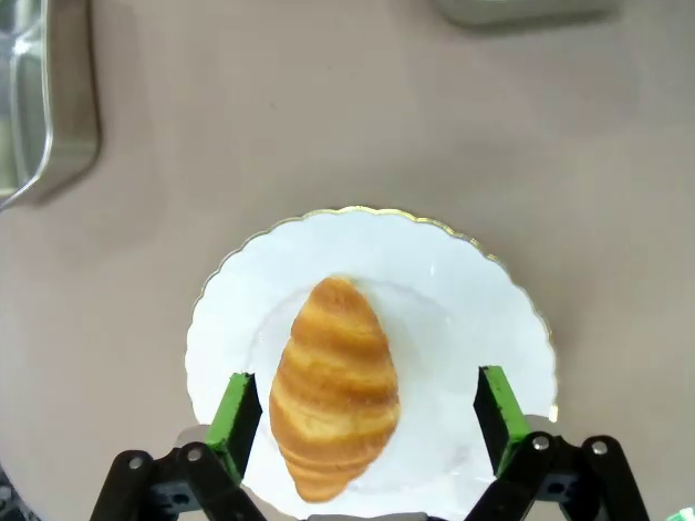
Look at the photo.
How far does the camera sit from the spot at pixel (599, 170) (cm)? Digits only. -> 18
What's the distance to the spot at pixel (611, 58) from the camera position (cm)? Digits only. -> 17
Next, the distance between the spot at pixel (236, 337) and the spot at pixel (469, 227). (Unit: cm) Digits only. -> 15
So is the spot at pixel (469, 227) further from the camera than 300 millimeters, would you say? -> no
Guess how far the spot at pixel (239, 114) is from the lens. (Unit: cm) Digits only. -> 21
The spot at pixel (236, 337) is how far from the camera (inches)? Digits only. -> 9
